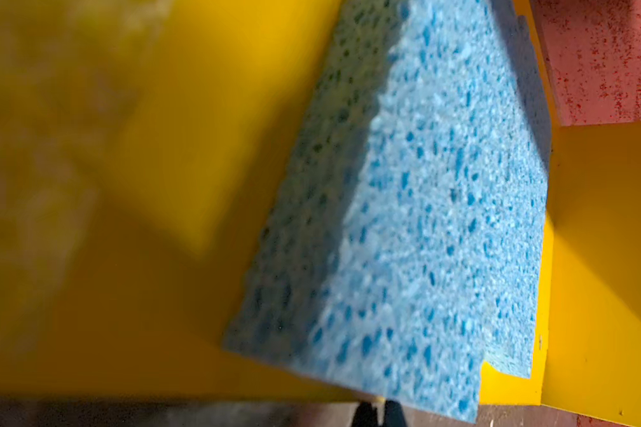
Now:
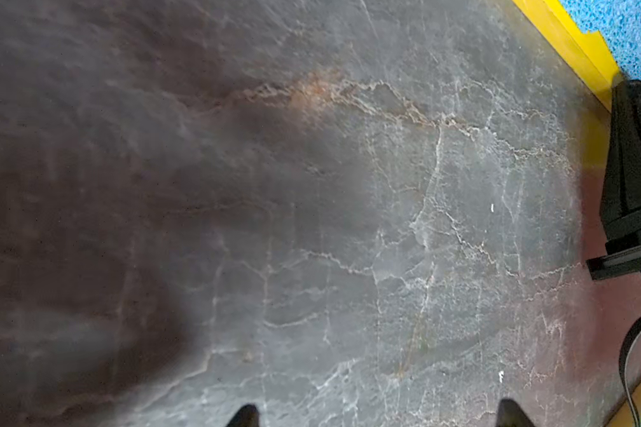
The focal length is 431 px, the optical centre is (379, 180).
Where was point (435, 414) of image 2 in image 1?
out of view
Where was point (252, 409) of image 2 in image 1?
moved
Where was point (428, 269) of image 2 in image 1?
out of view
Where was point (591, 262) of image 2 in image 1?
out of view
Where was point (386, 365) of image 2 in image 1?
out of view
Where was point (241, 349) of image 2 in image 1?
out of view
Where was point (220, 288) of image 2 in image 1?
out of view
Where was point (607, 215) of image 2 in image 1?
out of view
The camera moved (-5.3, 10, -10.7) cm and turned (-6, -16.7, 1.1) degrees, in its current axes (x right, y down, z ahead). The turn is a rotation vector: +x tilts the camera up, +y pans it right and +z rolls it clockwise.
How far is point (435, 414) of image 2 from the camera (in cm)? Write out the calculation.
Match in image 1: out of view, so can't triangulate
Depth: about 17.8 cm
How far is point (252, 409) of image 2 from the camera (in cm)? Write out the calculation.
Match in image 1: it moved, so can't triangulate
Depth: about 9.2 cm
